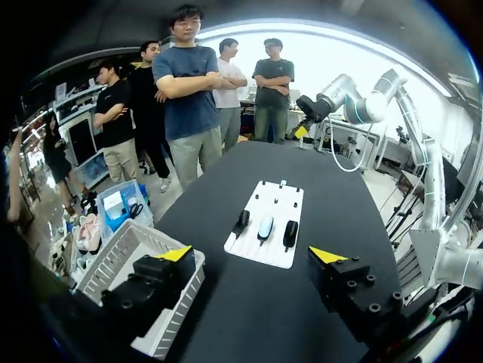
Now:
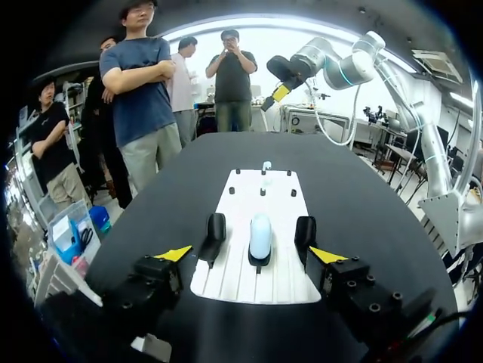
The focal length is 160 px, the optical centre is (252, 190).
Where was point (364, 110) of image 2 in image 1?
[397, 129]
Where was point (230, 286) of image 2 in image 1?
[245, 249]
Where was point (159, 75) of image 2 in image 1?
[208, 86]
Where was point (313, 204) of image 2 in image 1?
[307, 215]
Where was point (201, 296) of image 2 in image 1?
[228, 252]
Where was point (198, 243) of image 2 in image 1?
[231, 225]
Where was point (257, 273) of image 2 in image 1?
[260, 244]
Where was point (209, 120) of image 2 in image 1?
[248, 118]
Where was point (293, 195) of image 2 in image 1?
[294, 206]
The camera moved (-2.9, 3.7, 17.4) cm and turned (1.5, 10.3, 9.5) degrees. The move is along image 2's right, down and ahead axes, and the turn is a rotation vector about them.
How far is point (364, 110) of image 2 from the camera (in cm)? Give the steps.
In image 1: (397, 129)
Lens distortion: too large to triangulate
Depth ≈ 222.0 cm
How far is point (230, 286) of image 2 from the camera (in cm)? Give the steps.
In image 1: (245, 249)
Lens distortion: too large to triangulate
Depth ≈ 16.0 cm
